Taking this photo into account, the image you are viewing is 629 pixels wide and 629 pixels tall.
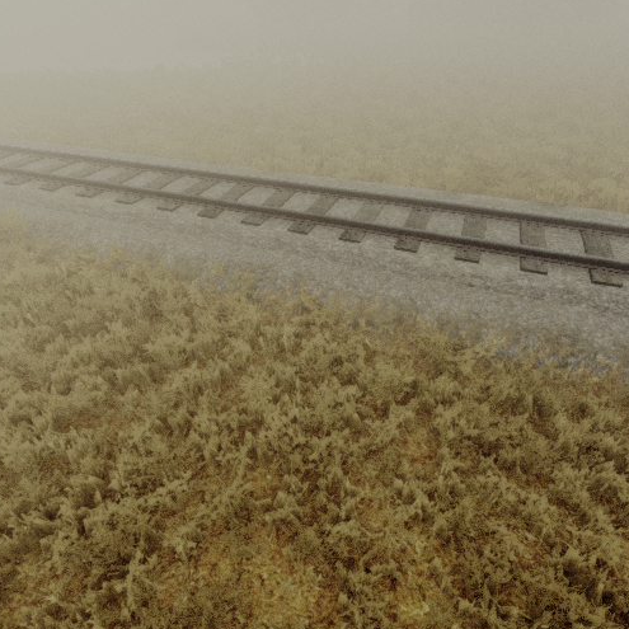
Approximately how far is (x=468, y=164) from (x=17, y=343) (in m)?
11.9

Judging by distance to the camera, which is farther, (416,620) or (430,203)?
(430,203)

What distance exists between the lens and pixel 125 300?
679cm

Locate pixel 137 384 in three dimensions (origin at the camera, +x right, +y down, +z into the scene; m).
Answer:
(-2.65, 1.06, 5.88)

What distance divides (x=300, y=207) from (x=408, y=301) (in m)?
3.88

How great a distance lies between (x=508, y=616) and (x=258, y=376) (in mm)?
3924

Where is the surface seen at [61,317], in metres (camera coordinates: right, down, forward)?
(-4.40, 0.06, 6.87)

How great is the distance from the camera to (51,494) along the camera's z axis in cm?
429

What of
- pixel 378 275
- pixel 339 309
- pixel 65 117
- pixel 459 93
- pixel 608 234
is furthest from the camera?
pixel 459 93

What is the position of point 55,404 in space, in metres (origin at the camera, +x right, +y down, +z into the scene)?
(-3.39, 1.19, 5.05)

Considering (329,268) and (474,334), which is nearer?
(474,334)

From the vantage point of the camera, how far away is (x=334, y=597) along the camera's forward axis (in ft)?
12.1

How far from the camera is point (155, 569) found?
11.9ft

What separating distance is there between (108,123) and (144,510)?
56.6 ft

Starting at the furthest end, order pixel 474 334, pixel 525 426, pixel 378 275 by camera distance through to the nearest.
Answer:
pixel 378 275
pixel 474 334
pixel 525 426

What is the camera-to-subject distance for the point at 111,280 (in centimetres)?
765

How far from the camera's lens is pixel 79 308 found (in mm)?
7079

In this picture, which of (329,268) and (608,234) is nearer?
(329,268)

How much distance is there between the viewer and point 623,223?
9.22 m

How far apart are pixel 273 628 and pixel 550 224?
8.56 metres
